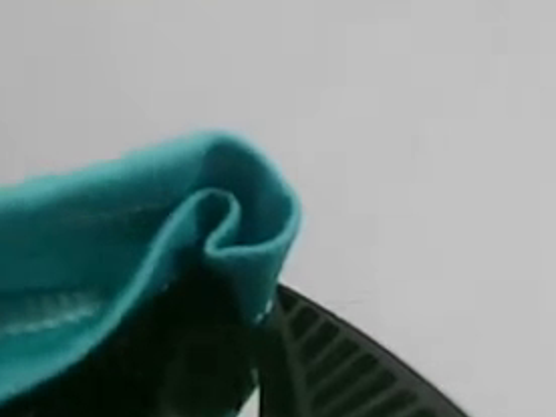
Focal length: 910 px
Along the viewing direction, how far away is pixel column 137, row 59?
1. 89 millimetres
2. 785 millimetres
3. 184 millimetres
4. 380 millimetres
4
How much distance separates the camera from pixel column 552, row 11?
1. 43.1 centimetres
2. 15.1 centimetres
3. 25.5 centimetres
1
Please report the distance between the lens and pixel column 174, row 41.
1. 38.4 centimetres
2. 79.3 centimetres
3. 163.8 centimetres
1
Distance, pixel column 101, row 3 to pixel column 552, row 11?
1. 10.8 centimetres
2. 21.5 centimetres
2
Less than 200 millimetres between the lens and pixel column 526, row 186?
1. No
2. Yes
1
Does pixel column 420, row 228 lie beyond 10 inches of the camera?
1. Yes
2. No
1
